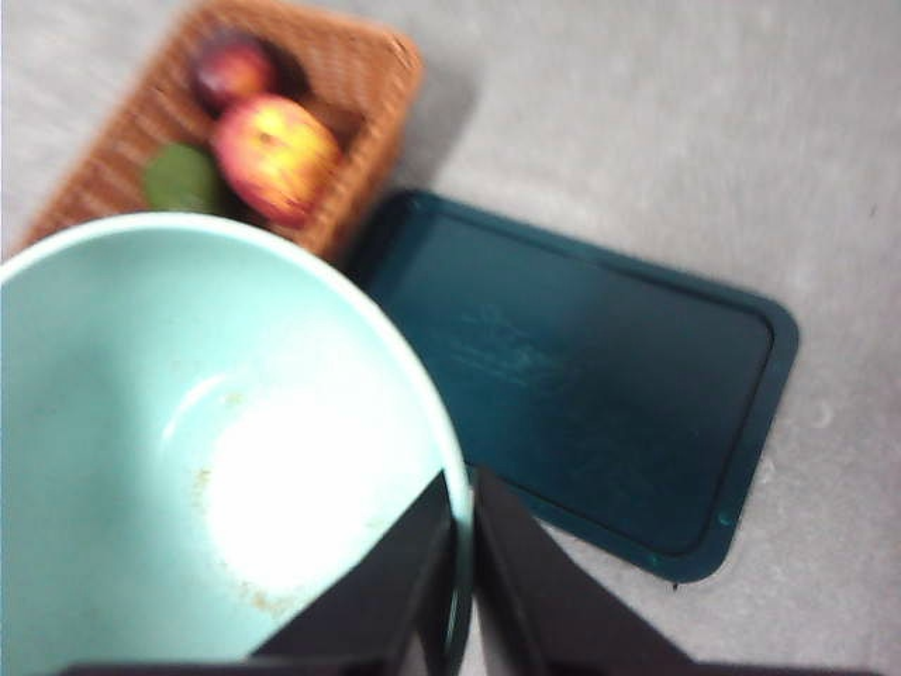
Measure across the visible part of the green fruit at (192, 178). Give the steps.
Real size ~ 4.8 cm
Opposite edges: (144, 175), (221, 180)
Size in pixels = sqrt((221 - 144)**2 + (180 - 175)**2) = 77 px
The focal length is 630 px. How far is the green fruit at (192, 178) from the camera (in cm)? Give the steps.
Depth = focal length * real size / size in pixels = 630 * 4.8 / 77 = 39.3 cm
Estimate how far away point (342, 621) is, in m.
0.073
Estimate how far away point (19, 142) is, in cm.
53.2
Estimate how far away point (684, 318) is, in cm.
36.0
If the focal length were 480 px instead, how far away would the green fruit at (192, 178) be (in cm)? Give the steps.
Depth = focal length * real size / size in pixels = 480 * 4.8 / 77 = 29.9 cm
